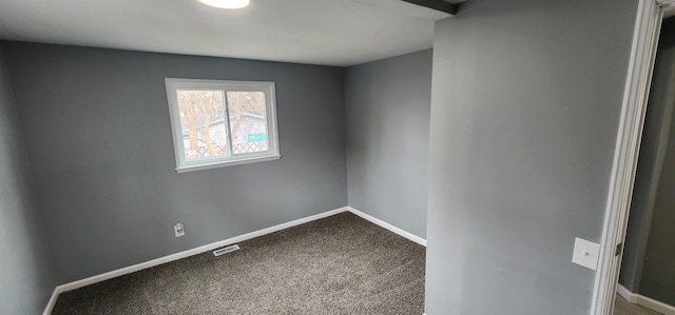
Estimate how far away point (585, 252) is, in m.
1.223
